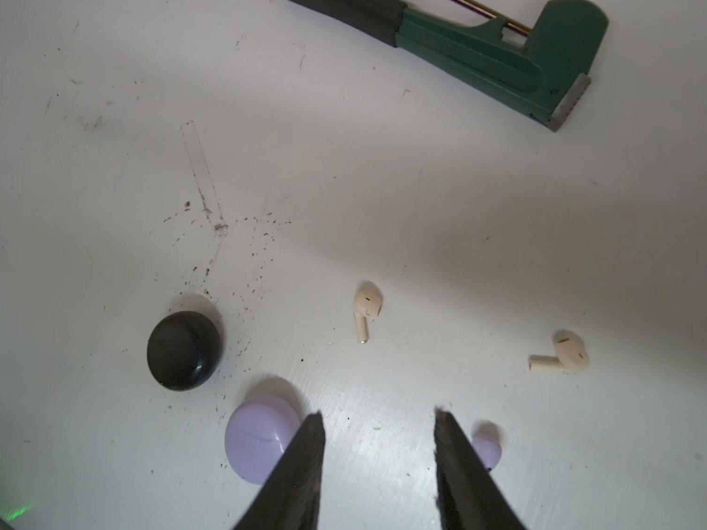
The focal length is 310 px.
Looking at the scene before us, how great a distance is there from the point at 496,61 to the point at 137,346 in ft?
1.004

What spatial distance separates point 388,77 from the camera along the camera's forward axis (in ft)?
0.695

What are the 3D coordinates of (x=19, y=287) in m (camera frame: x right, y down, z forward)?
(-0.274, 0.017, 0.280)

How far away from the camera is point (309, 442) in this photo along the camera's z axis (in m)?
0.083

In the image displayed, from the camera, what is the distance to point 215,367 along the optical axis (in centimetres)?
22.4

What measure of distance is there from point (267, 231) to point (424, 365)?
13.7 centimetres

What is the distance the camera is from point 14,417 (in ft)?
0.895

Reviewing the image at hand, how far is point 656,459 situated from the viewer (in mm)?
163

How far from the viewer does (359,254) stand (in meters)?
0.210

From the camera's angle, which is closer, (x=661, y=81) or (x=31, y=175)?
(x=661, y=81)

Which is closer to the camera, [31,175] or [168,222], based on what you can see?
[168,222]

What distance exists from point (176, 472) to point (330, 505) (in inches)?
4.46

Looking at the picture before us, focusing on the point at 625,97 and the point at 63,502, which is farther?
the point at 63,502

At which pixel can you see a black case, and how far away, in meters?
(183,352), 0.216 meters

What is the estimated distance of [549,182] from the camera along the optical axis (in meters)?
0.183

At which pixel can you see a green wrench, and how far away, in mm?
(492,53), 175 mm

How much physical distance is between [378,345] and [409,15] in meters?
0.196

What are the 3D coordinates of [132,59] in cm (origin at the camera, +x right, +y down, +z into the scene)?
(-18.1, -15.8, 26.6)

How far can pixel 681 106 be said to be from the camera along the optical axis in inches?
6.61
